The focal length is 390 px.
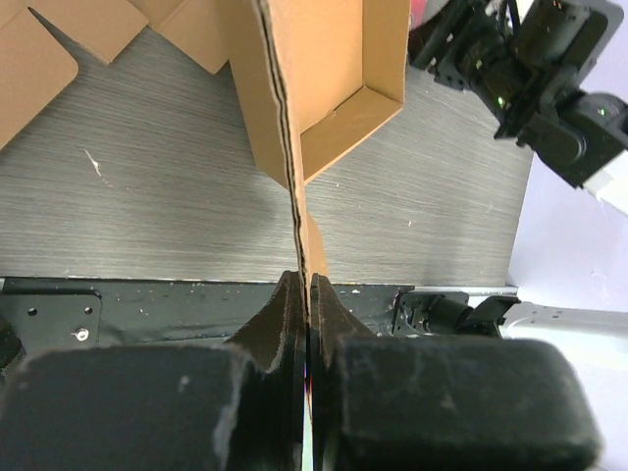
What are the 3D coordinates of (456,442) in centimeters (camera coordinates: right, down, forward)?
(1.1, 1.6, 2.9)

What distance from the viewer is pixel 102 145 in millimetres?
324

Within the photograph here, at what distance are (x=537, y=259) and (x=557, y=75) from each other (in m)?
0.583

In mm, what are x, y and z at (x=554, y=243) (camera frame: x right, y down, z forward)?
(498, 13, 792)

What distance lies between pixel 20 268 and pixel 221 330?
0.632 ft

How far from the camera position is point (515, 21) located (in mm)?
404

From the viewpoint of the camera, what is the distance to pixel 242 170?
405 millimetres

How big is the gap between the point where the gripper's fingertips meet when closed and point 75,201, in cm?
26.5

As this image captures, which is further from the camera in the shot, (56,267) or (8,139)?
(56,267)

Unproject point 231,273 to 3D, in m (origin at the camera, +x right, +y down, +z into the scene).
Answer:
(-0.091, 0.039, 0.419)

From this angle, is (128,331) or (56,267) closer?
(56,267)

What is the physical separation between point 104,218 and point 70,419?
1.142 feet

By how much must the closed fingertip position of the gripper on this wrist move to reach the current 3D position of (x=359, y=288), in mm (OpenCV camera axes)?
(66, 54, 395)

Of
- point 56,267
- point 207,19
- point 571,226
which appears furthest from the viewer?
point 571,226

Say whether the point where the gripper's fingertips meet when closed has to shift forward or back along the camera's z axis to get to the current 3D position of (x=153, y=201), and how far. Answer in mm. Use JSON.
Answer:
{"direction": "forward", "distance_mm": 208}

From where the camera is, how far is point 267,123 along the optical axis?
1.113 feet

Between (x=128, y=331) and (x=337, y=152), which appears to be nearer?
(x=128, y=331)

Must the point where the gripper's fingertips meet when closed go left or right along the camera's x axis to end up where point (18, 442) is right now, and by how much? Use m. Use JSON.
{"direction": "left", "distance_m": 0.019}

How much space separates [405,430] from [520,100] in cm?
41.0

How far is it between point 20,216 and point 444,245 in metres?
0.570

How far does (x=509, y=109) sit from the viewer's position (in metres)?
0.375

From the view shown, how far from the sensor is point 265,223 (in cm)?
43.3

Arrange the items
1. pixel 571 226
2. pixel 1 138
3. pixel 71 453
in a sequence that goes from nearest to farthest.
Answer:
pixel 71 453 → pixel 1 138 → pixel 571 226

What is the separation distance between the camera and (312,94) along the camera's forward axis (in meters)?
0.412

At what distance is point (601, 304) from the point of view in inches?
28.51

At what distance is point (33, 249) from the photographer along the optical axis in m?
0.308

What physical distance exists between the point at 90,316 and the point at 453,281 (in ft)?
1.868
